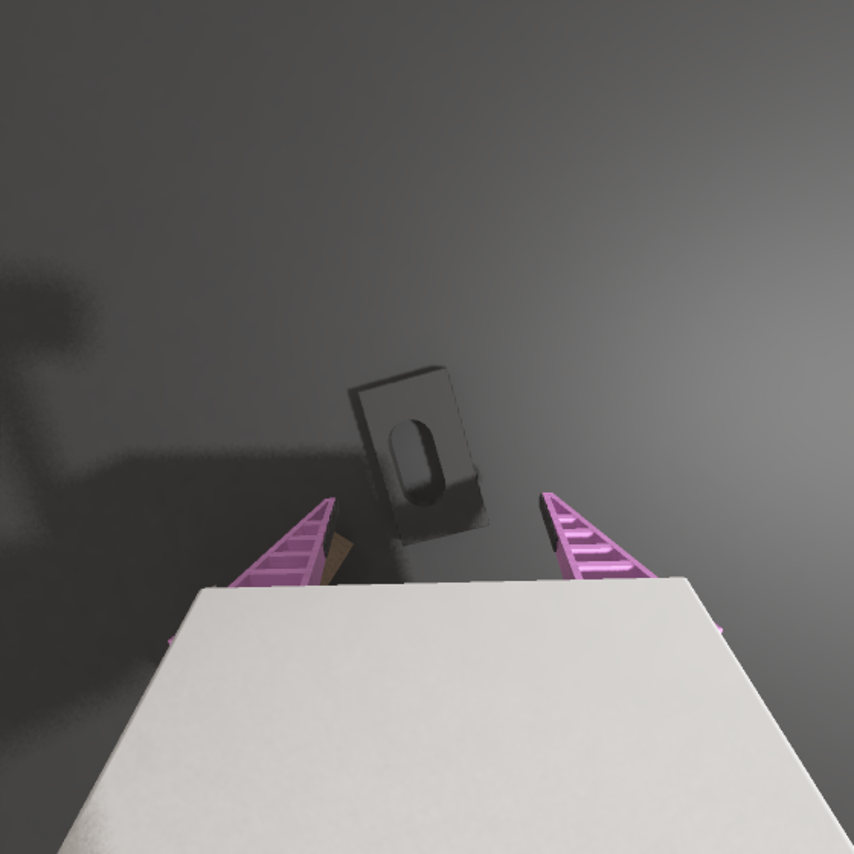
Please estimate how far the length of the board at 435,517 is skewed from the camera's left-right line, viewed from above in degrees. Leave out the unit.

74

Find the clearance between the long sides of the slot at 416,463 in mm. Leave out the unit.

17

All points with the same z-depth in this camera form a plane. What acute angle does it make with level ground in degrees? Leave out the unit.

9

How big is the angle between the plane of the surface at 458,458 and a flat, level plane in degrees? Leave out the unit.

0

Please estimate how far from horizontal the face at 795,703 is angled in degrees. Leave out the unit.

0

